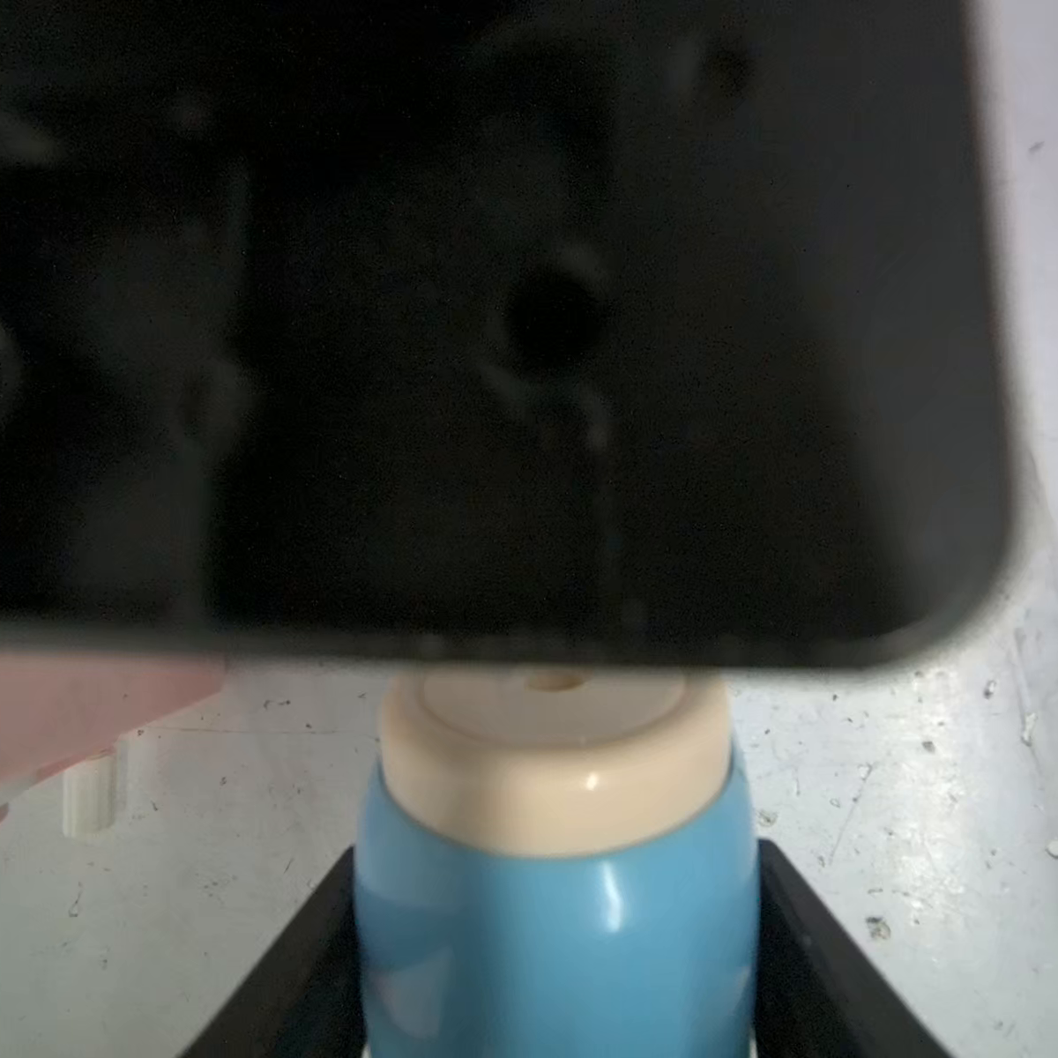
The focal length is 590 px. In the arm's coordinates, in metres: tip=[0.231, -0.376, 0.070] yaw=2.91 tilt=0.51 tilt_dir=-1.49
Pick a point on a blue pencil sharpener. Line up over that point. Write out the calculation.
Blue pencil sharpener: at (556, 924)
Spot straight below the gripper: (526, 864)
Error right in the image ≈ 0.008 m
Error up in the image ≈ 0.012 m (measured in the arm's xy plane; from this camera angle, the point appears below the landing spot)
Image right, in the arm's axes = (cos(yaw), sin(yaw)) = (cos(2.91), sin(2.91)) = (-0.973, 0.230)
Image up, in the arm's axes = (-sin(yaw), cos(yaw)) = (-0.230, -0.973)
Move = error right * image right + error up * image up = 0.008 * (-0.973, 0.230) + 0.012 * (-0.230, -0.973) = (-0.011, -0.010) m
New position = tip + move = (0.231, -0.376) + (-0.011, -0.010) = (0.220, -0.386) m
Distance to move = sqrt((-0.011)^2 + (-0.010)^2) = 0.015 m
Lined up before the move (within 0.02 m)? 0.015 < 0.02, so yes
